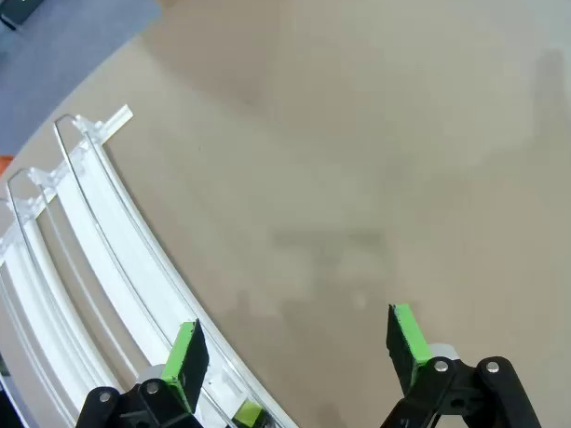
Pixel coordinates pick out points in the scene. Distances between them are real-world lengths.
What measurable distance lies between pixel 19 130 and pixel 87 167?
1408mm

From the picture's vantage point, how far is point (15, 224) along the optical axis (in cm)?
28.9

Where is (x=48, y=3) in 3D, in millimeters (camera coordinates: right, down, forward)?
(-1366, -1239, 1314)

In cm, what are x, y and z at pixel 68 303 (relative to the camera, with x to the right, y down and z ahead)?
(-20.5, 8.3, 26.4)

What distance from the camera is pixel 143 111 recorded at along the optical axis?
0.28 metres

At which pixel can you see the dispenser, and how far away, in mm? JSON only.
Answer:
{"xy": [95, 229], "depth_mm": 270}

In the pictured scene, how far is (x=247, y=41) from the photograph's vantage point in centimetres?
27.9

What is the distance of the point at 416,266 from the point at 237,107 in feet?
0.62

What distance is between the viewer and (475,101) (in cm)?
24.2

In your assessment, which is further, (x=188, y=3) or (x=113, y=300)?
(x=188, y=3)

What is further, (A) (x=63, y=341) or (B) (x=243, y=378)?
(A) (x=63, y=341)

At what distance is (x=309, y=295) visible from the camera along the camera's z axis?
9.37 inches

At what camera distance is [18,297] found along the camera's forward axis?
276 millimetres

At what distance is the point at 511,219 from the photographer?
8.82 inches

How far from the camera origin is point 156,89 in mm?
285

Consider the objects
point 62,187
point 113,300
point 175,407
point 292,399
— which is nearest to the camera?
point 175,407

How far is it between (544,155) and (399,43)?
0.16m

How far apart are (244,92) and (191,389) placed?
23.3cm
